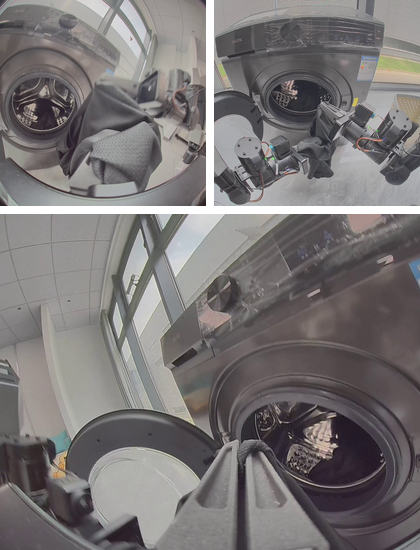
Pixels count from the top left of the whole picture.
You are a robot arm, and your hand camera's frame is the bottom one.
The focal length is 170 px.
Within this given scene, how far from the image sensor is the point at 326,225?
0.324 feet

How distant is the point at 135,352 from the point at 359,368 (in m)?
2.866

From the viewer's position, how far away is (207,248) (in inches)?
40.31

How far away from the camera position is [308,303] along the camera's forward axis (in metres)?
0.155

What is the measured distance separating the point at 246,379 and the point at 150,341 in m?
2.210

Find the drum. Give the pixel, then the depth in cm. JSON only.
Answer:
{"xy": [319, 449], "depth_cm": 49.5}

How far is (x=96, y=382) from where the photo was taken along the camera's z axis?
343.7cm

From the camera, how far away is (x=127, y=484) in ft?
1.082

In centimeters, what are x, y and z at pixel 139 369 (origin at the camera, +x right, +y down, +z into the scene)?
(-115.1, -18.7, 266.6)

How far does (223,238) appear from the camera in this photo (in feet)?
2.918

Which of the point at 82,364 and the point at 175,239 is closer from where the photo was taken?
the point at 175,239

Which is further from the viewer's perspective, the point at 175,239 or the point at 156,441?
the point at 175,239

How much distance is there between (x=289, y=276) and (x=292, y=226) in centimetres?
6.7

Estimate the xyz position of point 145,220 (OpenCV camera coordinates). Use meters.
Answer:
(-0.817, -1.744, 1.324)

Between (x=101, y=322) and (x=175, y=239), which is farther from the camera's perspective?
(x=101, y=322)

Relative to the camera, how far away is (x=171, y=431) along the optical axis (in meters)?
0.377

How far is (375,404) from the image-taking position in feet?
0.474

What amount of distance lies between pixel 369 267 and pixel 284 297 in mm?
102
